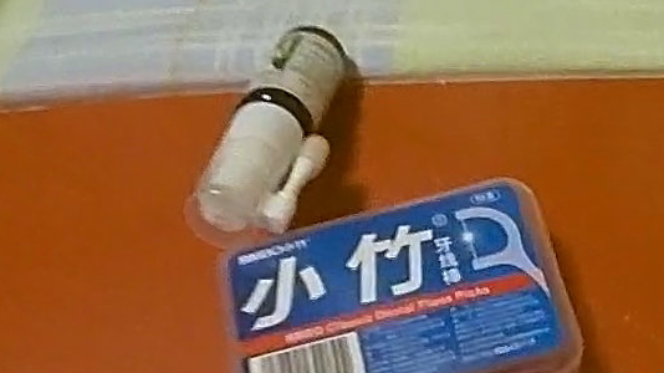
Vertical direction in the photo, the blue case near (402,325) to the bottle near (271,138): up.
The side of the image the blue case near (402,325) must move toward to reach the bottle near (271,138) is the left.
